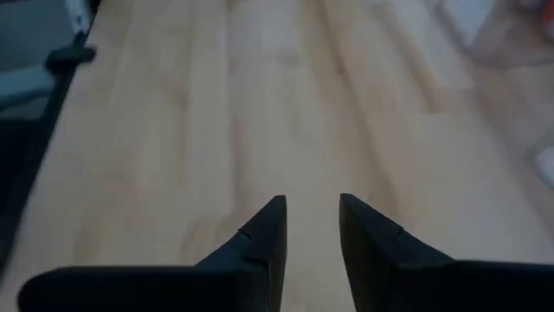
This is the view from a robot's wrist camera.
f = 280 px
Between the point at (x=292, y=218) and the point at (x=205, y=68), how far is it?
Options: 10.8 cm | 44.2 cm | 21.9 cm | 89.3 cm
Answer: 21.9 cm
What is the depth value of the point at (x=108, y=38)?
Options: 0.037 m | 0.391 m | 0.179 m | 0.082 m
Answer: 0.391 m
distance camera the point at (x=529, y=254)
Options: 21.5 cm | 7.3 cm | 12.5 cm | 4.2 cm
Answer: 21.5 cm
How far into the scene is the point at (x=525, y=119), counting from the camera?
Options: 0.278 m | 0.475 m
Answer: 0.278 m
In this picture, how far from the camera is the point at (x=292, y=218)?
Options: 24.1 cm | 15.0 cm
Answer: 24.1 cm
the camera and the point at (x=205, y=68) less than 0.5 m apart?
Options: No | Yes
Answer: Yes
